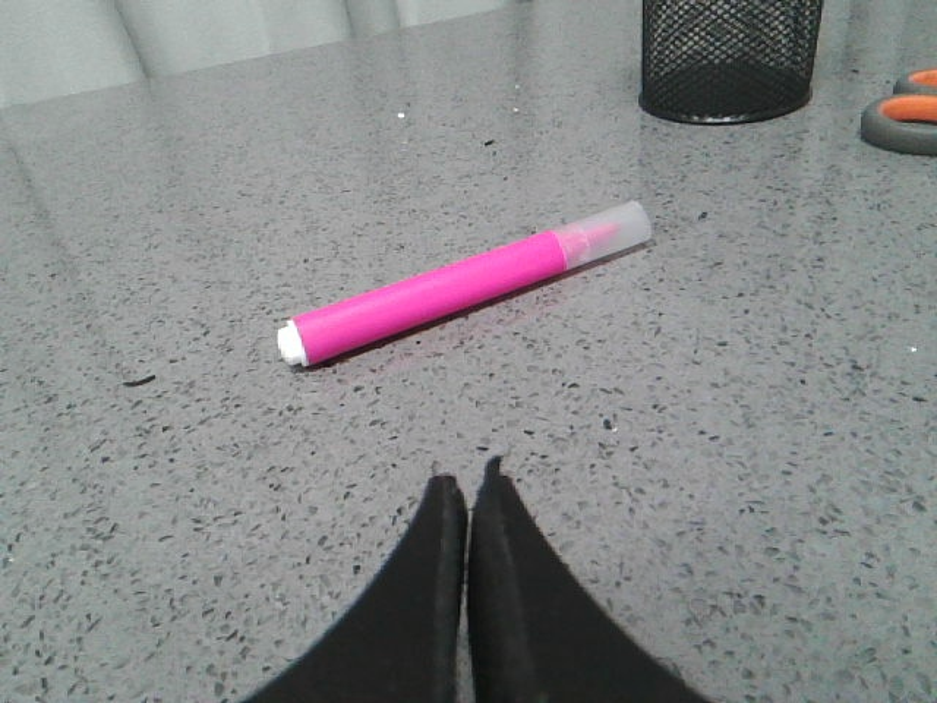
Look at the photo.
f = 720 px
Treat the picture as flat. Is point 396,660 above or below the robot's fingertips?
Below.
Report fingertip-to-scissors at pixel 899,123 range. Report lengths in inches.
10.8 inches.
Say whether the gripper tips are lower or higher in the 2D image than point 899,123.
Lower.
